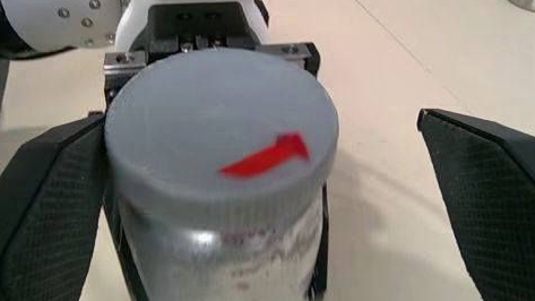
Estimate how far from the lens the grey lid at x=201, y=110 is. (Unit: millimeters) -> About 93 mm from the camera.
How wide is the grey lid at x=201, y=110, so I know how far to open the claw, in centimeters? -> Probably around 4.6 cm.
